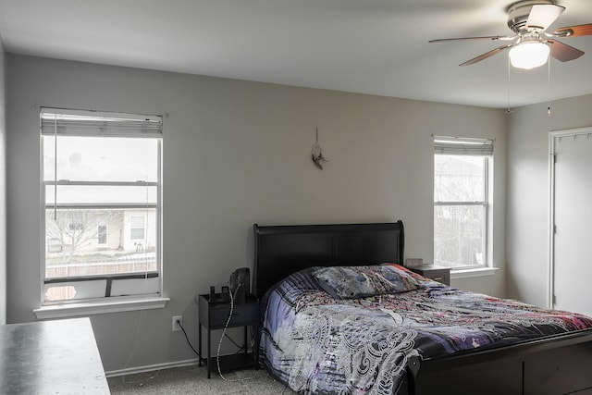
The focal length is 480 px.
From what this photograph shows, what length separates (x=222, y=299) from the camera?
3715 millimetres

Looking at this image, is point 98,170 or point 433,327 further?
point 98,170

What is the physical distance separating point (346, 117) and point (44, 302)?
117 inches

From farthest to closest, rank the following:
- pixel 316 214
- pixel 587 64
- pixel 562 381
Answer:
pixel 316 214 > pixel 587 64 > pixel 562 381

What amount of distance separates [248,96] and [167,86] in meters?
0.68

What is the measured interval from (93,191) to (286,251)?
162 cm

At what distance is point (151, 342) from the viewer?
148 inches

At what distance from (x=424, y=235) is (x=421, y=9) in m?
2.91

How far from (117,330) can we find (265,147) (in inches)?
74.3

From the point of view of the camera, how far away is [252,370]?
12.4 ft

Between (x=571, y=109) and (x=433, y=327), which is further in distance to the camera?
(x=571, y=109)

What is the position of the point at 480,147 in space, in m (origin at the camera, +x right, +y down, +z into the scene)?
(2.06, -0.56, 5.35)

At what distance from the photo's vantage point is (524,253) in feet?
17.3

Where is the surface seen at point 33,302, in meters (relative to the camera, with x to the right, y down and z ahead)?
(-1.87, 0.75, 3.42)

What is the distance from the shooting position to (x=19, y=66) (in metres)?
3.36

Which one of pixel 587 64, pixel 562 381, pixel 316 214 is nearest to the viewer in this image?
pixel 562 381

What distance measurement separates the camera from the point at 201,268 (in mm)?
3930

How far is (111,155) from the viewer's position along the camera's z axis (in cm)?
371

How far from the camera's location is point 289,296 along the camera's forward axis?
12.0 feet

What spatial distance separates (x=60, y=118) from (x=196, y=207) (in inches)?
47.0

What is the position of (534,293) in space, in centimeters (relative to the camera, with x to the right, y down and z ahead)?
(257, 104, 517)

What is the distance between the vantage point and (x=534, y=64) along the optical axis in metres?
2.46

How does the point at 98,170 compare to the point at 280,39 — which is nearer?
the point at 280,39
